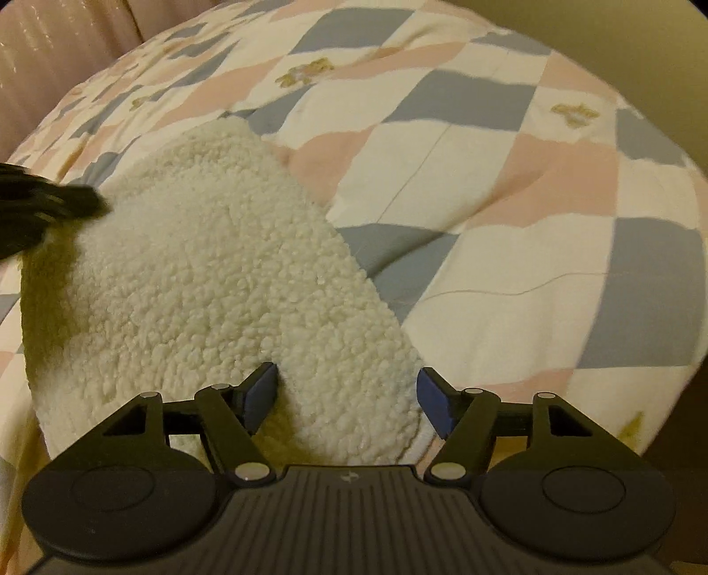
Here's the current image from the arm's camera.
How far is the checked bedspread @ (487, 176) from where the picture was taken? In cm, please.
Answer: I'd estimate 24.8 centimeters.
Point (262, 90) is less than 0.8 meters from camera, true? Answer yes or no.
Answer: yes
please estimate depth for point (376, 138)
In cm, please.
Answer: It's roughly 27.6 centimeters from the lens.
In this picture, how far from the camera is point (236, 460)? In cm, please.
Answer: I'd estimate 6.0 centimeters.
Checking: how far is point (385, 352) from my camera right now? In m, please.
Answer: Approximately 0.154 meters.
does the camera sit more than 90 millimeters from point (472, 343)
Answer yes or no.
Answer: yes
